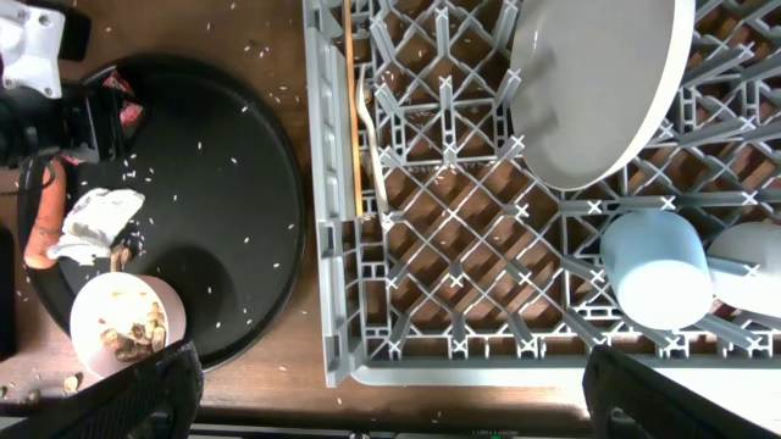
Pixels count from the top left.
The physical width of the white cup located at [652, 251] comes out to 7.3 centimetres.
Measured from the camera, the white cup located at [652, 251] is 29.2 centimetres away.
